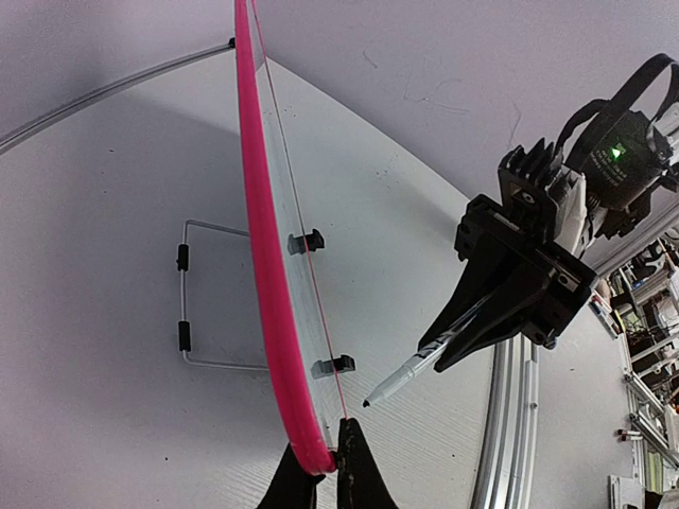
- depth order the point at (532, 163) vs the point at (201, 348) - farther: the point at (201, 348)
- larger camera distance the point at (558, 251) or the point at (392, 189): the point at (392, 189)
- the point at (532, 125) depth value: 25 inches
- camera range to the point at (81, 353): 10 inches
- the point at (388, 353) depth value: 16 inches
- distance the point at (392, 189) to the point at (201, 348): 17 inches
